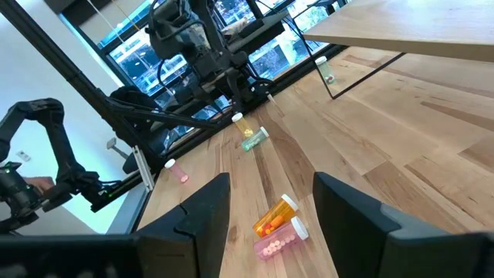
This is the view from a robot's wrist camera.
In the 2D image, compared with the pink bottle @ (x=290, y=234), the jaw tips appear higher.
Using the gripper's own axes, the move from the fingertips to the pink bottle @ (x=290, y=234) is 3.6 centimeters to the right, 15.9 centimeters down and 14.6 centimeters forward.
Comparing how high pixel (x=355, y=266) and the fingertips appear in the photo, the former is lower.
